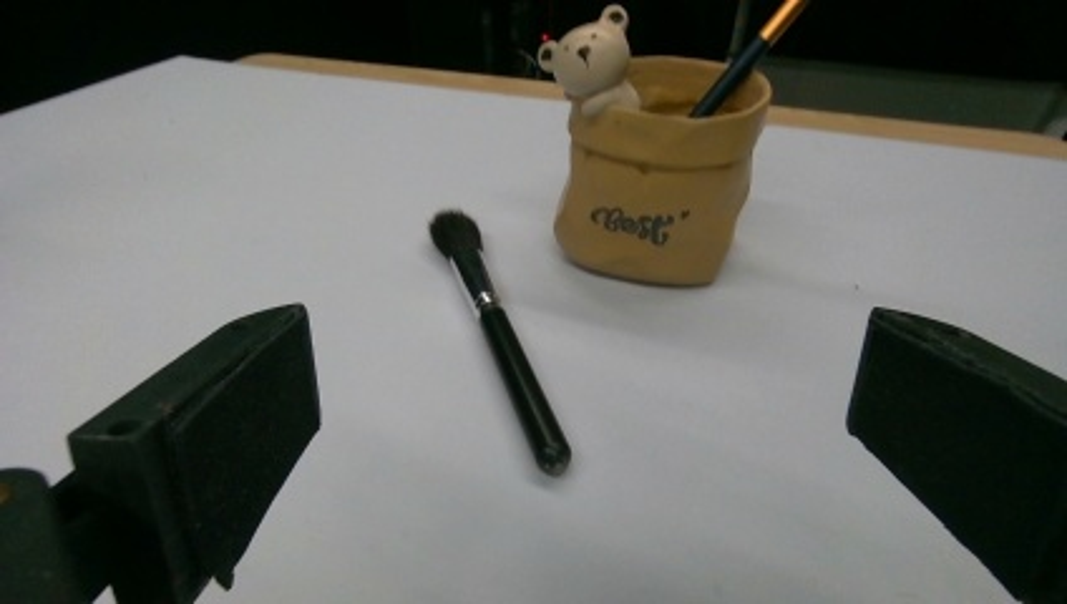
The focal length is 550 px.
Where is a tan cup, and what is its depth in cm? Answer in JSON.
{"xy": [653, 197], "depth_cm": 21.1}
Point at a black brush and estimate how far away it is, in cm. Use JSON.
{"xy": [454, 230], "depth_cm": 25.9}
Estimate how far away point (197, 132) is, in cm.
41.4
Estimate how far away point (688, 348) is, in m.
0.213
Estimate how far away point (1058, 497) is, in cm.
6.1
